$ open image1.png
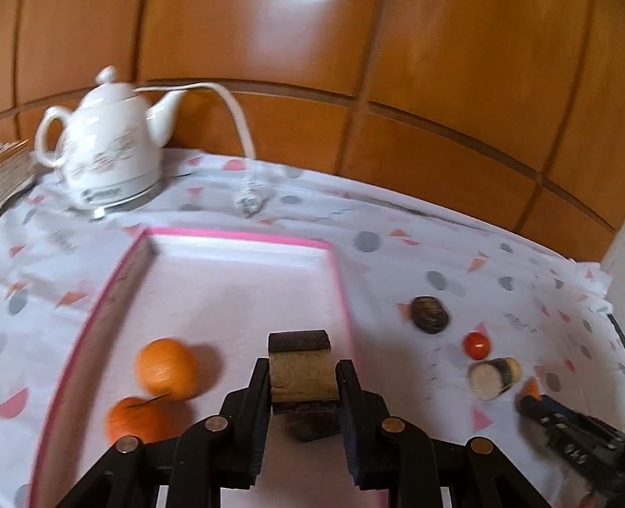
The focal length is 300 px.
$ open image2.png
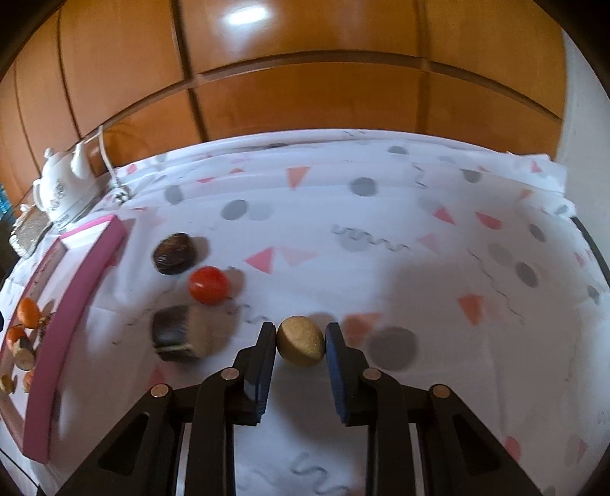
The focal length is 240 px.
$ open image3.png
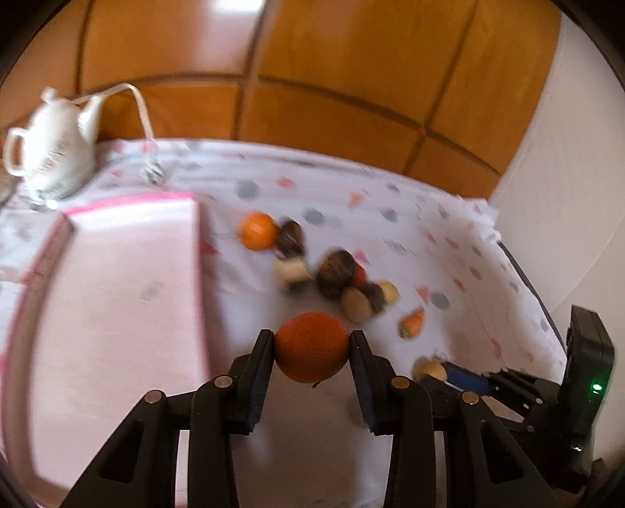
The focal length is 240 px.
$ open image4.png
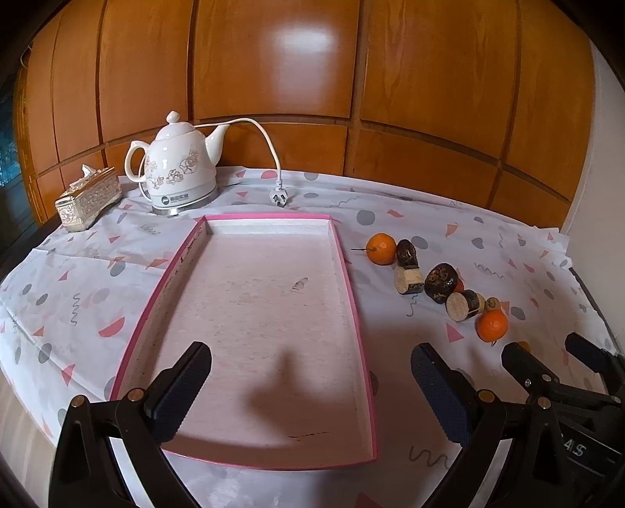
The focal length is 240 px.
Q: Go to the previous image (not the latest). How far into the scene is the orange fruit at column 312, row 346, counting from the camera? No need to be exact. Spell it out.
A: one hundred eight millimetres
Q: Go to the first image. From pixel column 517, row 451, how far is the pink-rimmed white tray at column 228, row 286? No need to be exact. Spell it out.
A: three hundred one millimetres
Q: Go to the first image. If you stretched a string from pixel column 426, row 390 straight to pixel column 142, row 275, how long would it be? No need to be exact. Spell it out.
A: two hundred sixty-seven millimetres
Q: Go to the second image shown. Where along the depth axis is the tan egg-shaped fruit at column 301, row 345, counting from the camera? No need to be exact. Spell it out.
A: one hundred seven millimetres
